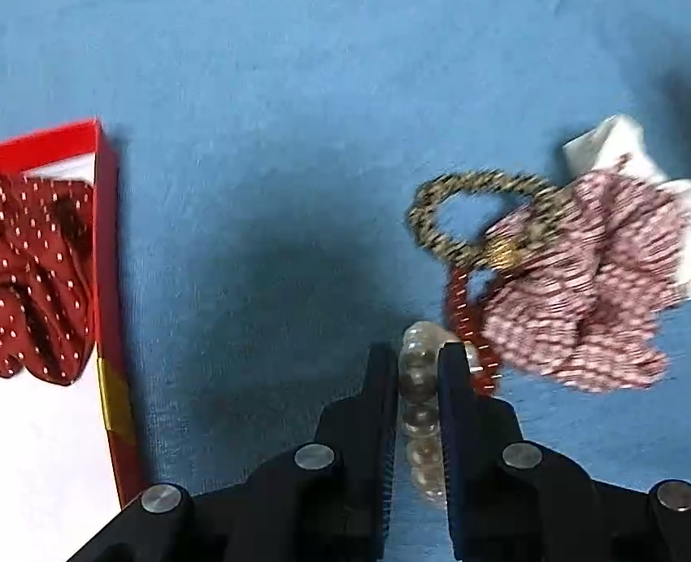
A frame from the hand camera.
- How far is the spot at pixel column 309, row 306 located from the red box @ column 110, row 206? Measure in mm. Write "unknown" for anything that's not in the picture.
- ~100 millimetres
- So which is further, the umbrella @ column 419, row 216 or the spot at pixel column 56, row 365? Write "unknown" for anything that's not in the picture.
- unknown
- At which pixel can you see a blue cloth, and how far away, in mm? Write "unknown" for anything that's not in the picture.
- column 228, row 76, 255 millimetres
